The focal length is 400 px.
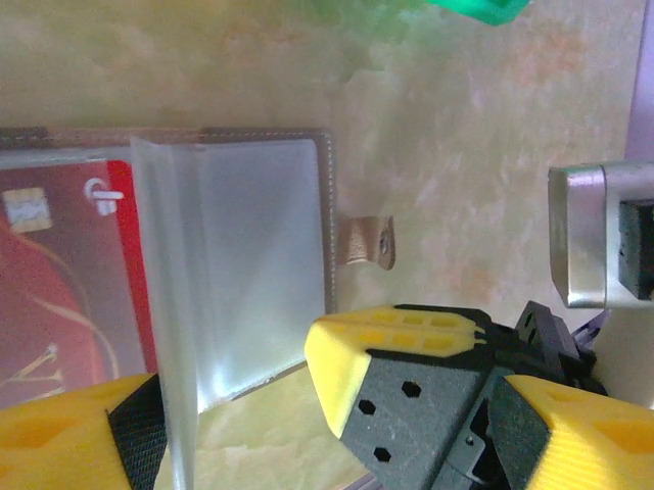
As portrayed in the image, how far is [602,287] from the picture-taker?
0.11 metres

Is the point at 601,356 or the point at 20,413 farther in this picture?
the point at 601,356

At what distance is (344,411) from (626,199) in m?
0.10

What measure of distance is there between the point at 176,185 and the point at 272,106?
52 millimetres

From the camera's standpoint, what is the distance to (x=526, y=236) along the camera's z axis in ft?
1.05

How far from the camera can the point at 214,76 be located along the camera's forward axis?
0.14m

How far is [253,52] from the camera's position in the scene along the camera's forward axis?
0.15 m

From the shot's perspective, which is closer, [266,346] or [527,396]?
[527,396]

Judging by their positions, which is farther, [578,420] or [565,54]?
[565,54]

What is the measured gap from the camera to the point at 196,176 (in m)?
0.13

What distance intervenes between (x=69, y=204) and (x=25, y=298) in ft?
0.09

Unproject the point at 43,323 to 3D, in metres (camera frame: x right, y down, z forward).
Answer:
(-0.077, 0.021, 0.107)

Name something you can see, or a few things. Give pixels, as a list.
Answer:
- clear sleeve (245,255)

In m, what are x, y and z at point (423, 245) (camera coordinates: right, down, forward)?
(0.056, 0.000, 0.231)

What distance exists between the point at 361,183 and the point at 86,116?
11.5 cm

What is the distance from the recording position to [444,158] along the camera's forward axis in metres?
0.23

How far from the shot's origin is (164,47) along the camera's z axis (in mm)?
127

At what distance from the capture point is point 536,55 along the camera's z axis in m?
0.29
